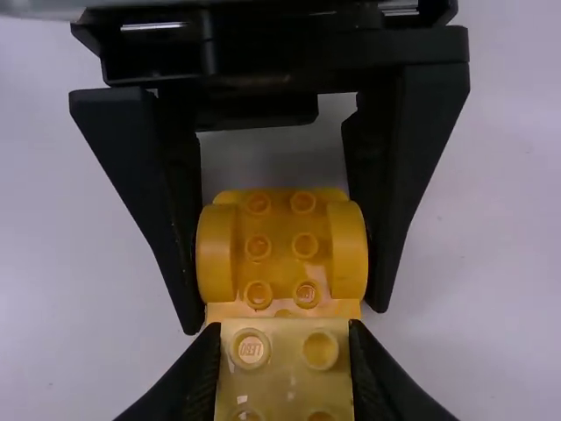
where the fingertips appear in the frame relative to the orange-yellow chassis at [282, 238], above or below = Below.
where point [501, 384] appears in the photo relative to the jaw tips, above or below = Below.
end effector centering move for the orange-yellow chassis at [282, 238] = 0 centimetres left / 2 centimetres up.
